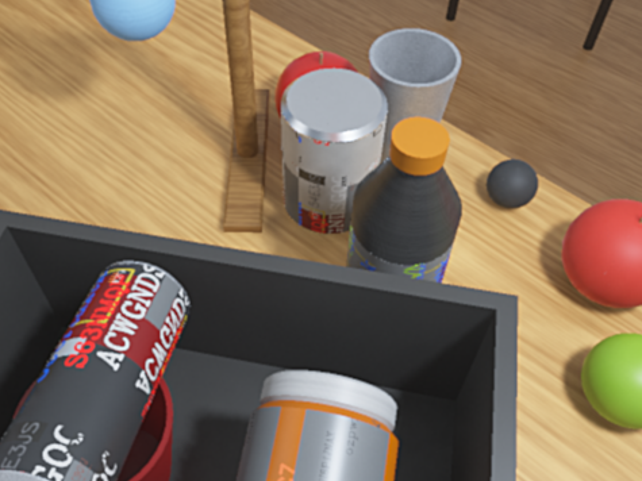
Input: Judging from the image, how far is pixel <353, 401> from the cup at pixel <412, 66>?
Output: about 0.308 m
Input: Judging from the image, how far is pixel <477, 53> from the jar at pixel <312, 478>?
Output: about 1.729 m
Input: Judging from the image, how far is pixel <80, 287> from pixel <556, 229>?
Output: about 0.362 m
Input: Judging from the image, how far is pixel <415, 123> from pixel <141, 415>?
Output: about 0.202 m
